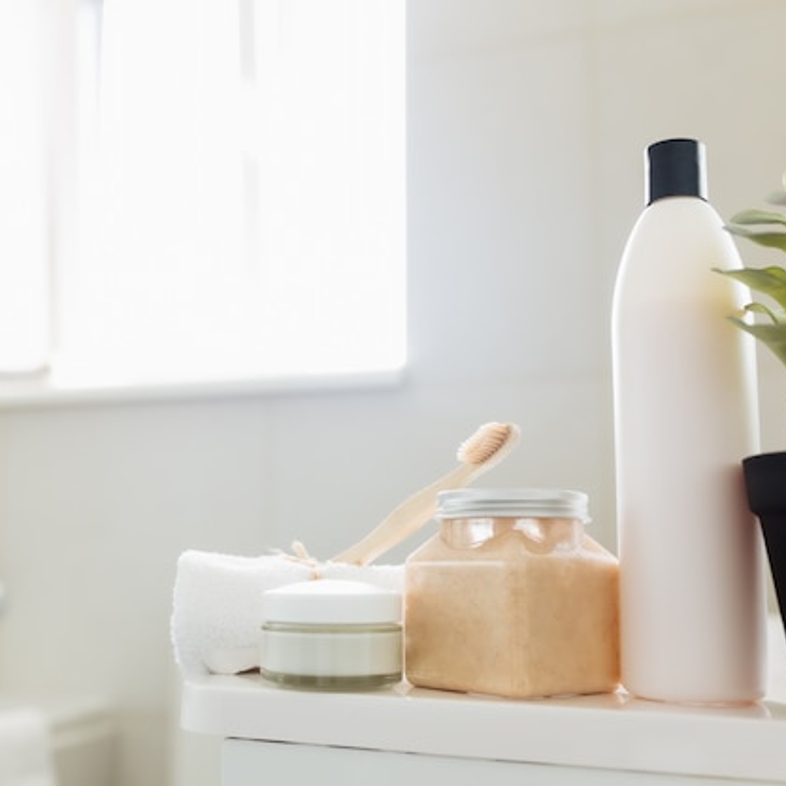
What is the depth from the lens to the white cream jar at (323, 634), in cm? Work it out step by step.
Edge pixels: (261, 634), (403, 634)
Actual size across the view ≈ 6.8 cm
Size in pixels = 403 - 261 = 142 px
Focal length ≈ 1050 px
Distance from the camera = focal length · actual size / size in pixels = 1050 · 6.8 / 142 = 50.3 cm
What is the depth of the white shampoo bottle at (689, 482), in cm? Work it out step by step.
Edge pixels: (676, 198), (695, 705)
Actual size across the view ≈ 23.2 cm
Size in pixels = √((695 - 676)² + (705 - 198)²) = 507 px
Distance from the camera = focal length · actual size / size in pixels = 1050 · 23.2 / 507 = 48.0 cm
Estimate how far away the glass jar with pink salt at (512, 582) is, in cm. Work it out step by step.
Edge pixels: (404, 594), (619, 594)
Actual size across the view ≈ 10.1 cm
Size in pixels = 619 - 404 = 215 px
Distance from the camera = focal length · actual size / size in pixels = 1050 · 10.1 / 215 = 49.3 cm
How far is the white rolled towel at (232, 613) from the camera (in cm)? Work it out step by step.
Edge pixels: (175, 577), (402, 588)
Actual size across the view ≈ 12.2 cm
Size in pixels = √((402 - 175)² + (588 - 577)²) = 227 px
Distance from the camera = focal length · actual size / size in pixels = 1050 · 12.2 / 227 = 56.4 cm
